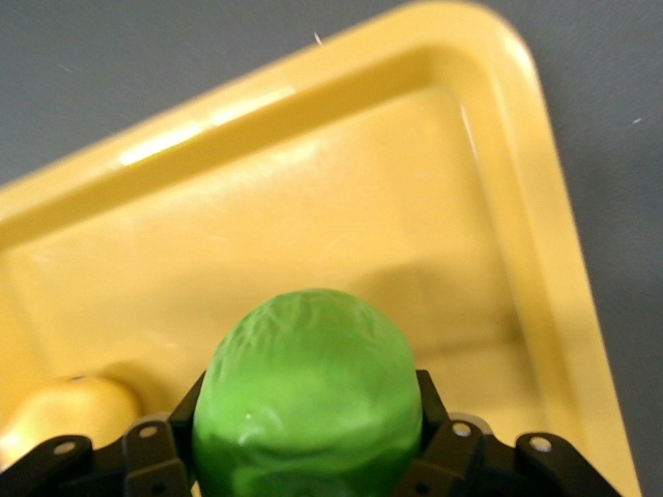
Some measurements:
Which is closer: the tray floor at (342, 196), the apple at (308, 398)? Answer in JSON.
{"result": "apple"}

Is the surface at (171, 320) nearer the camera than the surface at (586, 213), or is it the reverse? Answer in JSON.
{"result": "surface at (586, 213)"}

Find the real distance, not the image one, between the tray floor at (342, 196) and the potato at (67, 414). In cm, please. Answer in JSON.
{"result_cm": 17.0}

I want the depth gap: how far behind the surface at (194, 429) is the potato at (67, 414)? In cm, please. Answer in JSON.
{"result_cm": 8.0}

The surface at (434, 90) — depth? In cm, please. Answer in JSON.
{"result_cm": 16.5}

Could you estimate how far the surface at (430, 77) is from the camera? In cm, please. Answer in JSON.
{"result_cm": 16.2}

